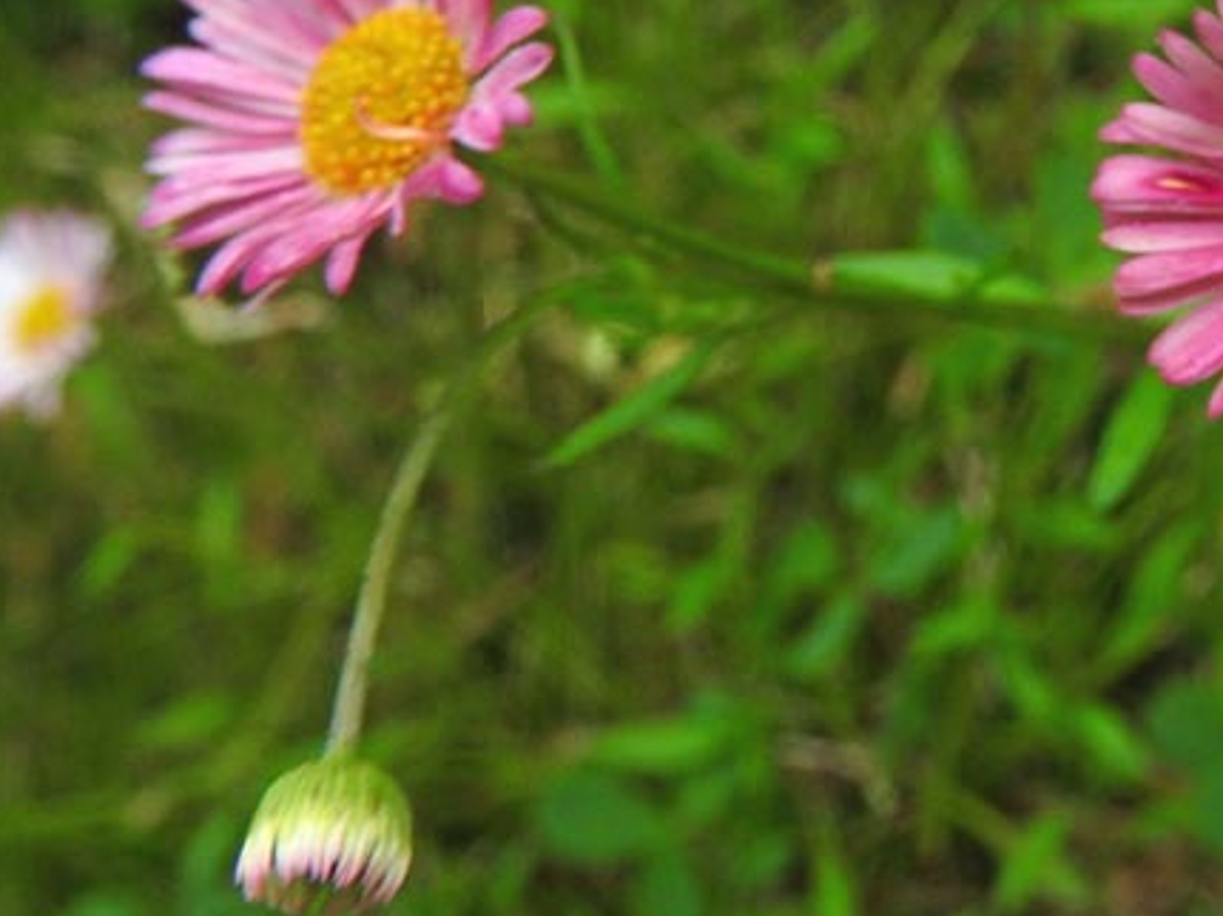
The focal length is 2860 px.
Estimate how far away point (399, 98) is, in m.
0.130
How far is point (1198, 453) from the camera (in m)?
0.165
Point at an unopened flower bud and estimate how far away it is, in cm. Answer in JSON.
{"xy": [328, 840], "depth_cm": 11.6}
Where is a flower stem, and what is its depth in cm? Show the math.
Location: (809, 271)
Opposite edges: (484, 169), (1127, 339)
Size in the image = √((1127 − 484)² + (339 − 169)²) = 665 px
True size ≈ 3.0 cm
Depth = focal length × true size / size in the image = 2860 × 3.0 / 665 = 12.9 cm
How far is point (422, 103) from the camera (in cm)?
12.9
